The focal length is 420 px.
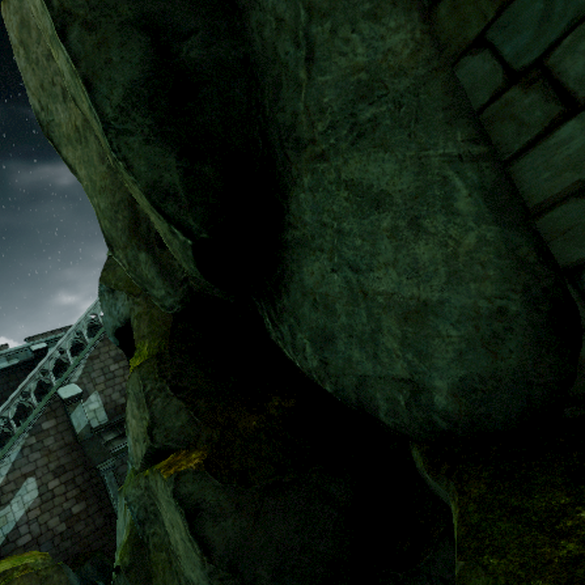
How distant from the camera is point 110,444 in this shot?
19.8 metres

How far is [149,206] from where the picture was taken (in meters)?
4.10

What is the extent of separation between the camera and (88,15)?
4121 millimetres

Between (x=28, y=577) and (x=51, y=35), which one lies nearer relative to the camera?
(x=51, y=35)

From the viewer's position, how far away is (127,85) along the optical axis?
4033 mm

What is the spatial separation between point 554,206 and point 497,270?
0.59 meters

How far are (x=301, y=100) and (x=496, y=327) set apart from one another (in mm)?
2539

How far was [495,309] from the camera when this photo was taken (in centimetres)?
301

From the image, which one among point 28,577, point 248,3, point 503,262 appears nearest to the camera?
point 503,262

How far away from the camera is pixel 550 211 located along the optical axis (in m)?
2.71

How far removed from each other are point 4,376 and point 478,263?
24.4 m

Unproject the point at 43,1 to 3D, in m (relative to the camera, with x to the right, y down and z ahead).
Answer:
(-2.46, -2.92, 4.23)

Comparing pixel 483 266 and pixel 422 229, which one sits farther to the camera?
pixel 422 229

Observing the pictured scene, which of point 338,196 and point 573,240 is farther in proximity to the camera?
point 338,196

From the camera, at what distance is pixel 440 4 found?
285cm

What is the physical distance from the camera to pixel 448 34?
2874 mm

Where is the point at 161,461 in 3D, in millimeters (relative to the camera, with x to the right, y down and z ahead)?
(-1799, 2350, 6462)

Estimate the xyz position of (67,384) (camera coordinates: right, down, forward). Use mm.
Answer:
(-10036, 4012, 20835)

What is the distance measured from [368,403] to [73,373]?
803 inches

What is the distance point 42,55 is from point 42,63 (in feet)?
0.33

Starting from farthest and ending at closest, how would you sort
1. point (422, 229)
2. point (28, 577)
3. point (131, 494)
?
point (28, 577), point (131, 494), point (422, 229)

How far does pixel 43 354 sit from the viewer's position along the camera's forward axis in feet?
74.6

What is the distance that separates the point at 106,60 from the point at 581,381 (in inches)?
196
